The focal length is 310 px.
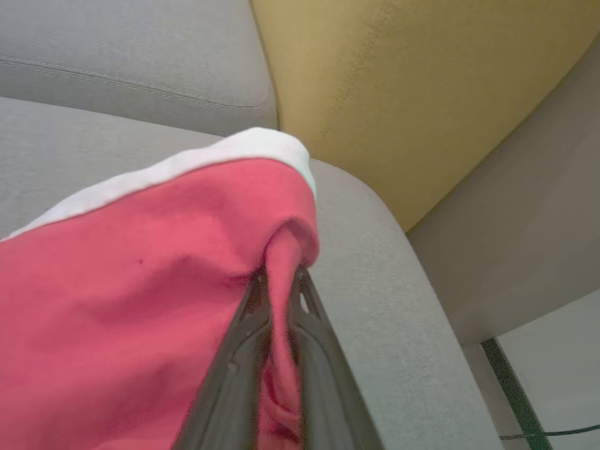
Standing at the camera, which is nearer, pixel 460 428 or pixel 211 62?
pixel 460 428

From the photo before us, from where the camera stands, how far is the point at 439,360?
9.20 inches

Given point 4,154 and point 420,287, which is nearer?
point 4,154

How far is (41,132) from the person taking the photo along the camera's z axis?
0.228m

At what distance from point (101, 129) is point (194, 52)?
0.259 meters

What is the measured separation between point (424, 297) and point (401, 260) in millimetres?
40

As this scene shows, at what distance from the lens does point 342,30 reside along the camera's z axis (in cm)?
40.0

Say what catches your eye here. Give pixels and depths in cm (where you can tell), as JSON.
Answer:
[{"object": "yellow cushion", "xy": [407, 80], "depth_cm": 38.4}, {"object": "garment", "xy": [126, 300]}]

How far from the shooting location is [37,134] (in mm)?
225

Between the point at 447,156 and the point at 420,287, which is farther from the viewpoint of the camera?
the point at 447,156

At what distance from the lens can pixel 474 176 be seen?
555mm

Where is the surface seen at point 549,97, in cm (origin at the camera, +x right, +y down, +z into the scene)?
(35.4, -18.1, 46.6)

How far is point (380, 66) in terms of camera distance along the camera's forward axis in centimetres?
37.6

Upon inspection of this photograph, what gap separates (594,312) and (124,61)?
0.876 m

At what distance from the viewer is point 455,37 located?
35.6 cm

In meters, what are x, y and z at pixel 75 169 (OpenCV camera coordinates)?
(-0.162, -0.040, 0.212)

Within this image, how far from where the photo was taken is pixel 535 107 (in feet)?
1.489

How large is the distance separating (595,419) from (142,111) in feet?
3.062
